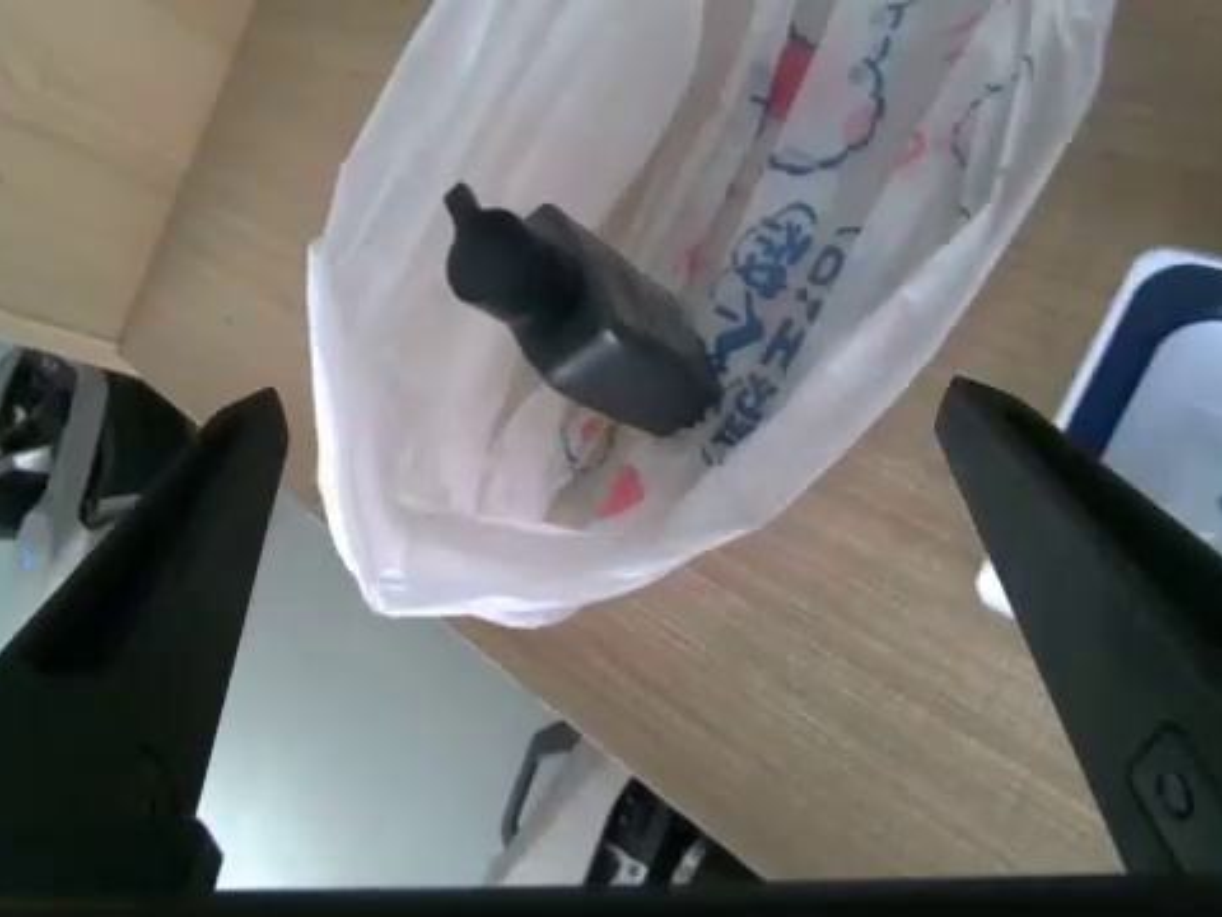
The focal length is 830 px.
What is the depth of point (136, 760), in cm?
7.4
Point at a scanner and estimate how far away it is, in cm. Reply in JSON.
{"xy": [619, 337], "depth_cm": 27.1}
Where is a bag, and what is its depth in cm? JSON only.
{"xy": [492, 546], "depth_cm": 30.8}
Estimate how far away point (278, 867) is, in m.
1.489
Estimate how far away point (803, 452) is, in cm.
27.1
